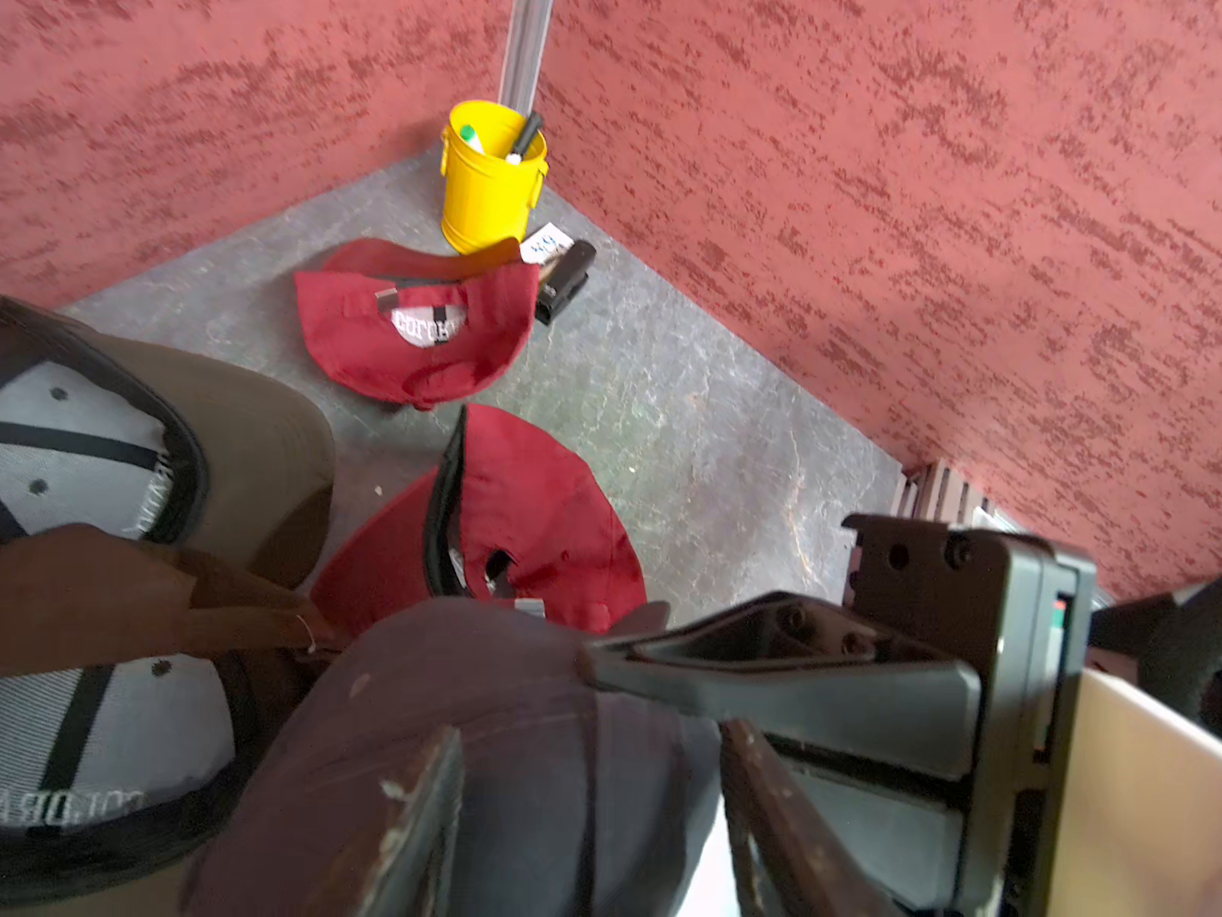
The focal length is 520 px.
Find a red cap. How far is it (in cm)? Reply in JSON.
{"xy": [416, 341], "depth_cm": 49.6}
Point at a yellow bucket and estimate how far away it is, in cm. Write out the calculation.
Pixel: (493, 192)
Endpoints: (446, 177), (544, 177)
Span in pixels = 544 - 446 = 98 px
Actual span ≈ 10.0 cm
Depth = focal length · actual span / span in pixels = 520 · 10.0 / 98 = 53.1 cm
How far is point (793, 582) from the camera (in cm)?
51.3
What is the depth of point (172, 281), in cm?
45.0
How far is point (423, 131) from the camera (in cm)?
62.3
